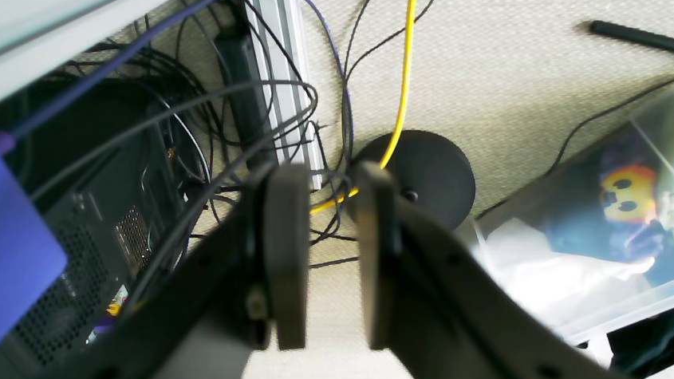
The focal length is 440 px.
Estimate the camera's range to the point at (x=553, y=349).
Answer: 0.062 metres
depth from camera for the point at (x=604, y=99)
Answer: 0.656 metres
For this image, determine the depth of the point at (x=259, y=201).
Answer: 0.101 metres
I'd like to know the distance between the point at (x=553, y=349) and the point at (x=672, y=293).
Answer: 0.523 metres
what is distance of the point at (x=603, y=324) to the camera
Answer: 0.509 metres
